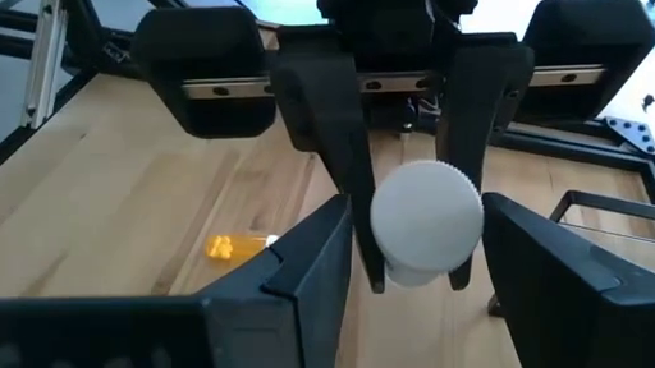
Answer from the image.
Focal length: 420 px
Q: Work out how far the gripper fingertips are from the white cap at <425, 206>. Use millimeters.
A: 11mm
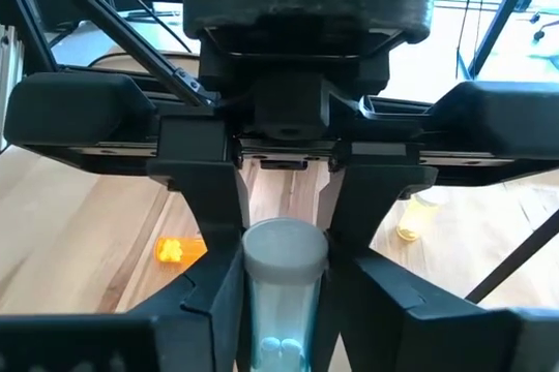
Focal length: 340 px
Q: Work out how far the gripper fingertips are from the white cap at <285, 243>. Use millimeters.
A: 10mm
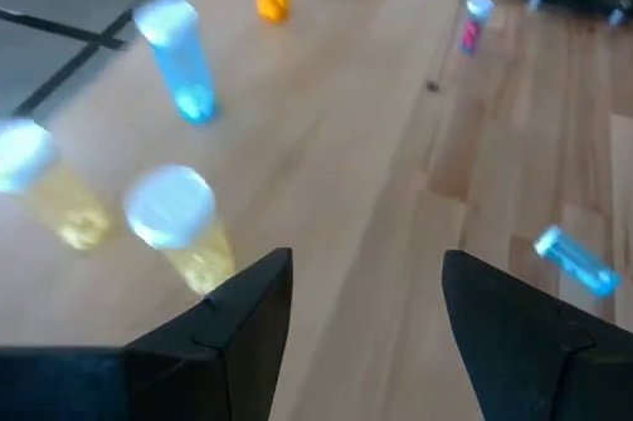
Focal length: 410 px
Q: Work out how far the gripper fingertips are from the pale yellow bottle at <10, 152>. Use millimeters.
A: 138mm
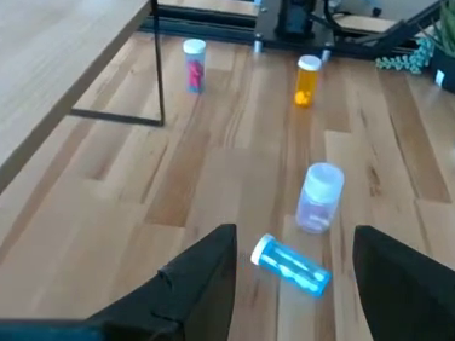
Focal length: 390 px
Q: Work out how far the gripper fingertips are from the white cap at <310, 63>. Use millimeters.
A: 408mm
